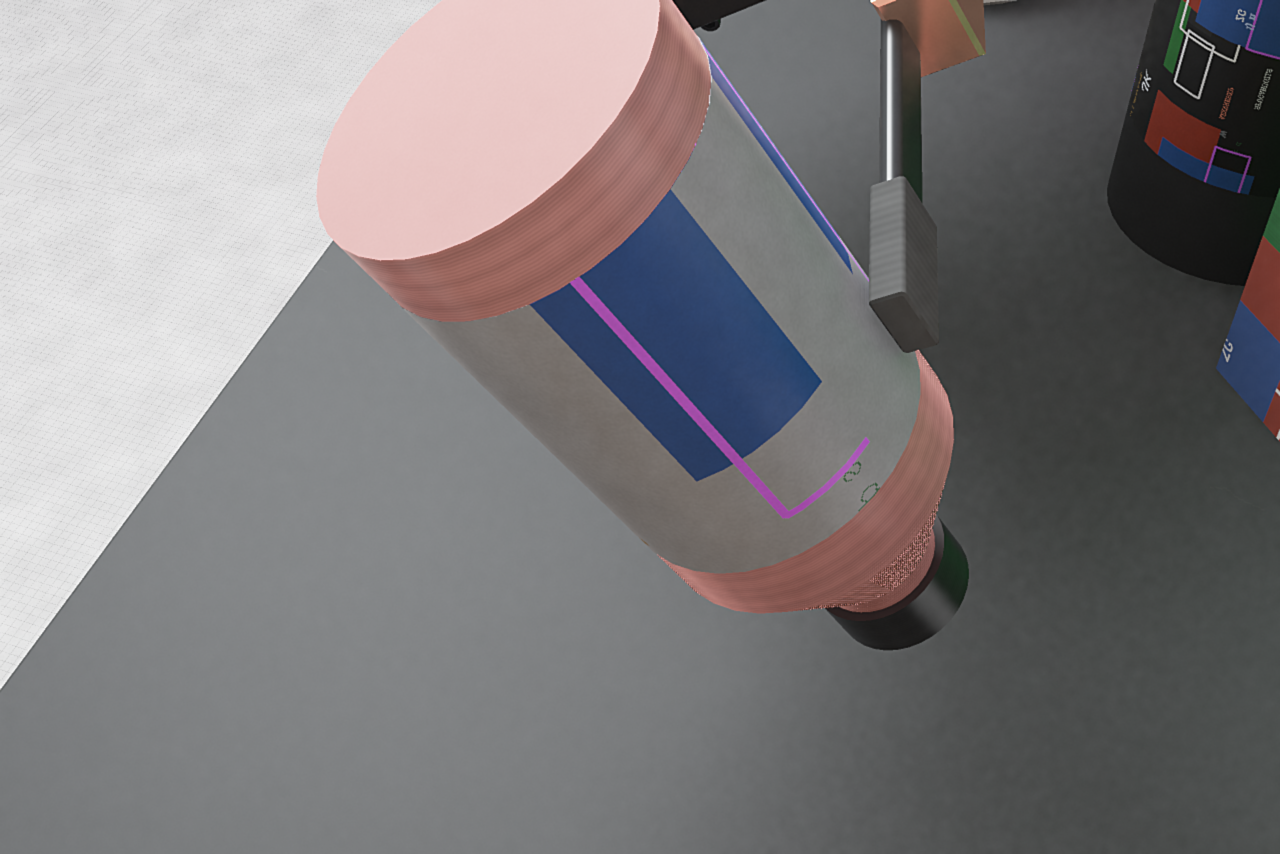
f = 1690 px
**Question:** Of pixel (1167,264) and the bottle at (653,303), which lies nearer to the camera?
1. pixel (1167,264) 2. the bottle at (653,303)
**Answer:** 2. the bottle at (653,303)

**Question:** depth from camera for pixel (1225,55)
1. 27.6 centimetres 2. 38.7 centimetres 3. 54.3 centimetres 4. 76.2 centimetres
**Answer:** 3. 54.3 centimetres

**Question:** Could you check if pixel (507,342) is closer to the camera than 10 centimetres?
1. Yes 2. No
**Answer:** 2. No

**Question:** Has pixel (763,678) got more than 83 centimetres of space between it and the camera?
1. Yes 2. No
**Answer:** 2. No

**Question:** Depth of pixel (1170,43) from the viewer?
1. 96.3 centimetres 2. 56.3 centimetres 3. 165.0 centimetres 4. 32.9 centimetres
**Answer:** 2. 56.3 centimetres

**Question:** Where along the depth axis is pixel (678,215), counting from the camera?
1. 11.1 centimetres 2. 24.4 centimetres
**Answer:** 2. 24.4 centimetres

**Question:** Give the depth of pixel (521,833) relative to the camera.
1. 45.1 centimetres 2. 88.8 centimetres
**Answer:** 1. 45.1 centimetres

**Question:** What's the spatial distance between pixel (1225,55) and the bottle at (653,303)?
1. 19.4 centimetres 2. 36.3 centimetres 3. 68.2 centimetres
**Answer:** 2. 36.3 centimetres

